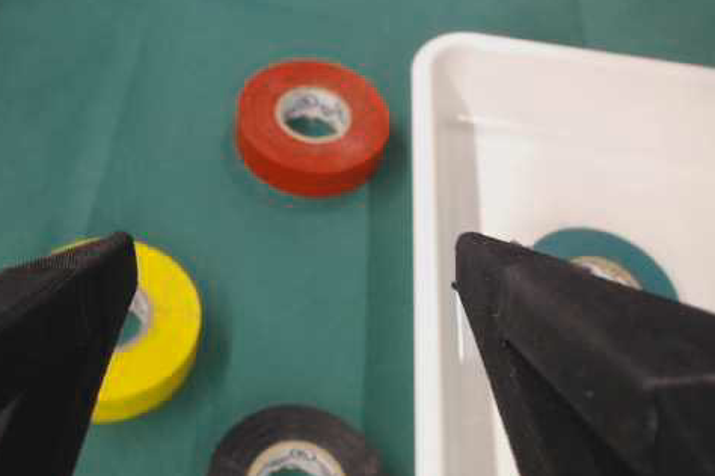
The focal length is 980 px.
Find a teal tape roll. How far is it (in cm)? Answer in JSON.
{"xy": [573, 244], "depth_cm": 43.1}
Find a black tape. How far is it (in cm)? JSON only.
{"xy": [278, 425], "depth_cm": 36.3}
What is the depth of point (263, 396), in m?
0.385
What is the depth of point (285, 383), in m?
0.390
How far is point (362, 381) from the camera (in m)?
0.396
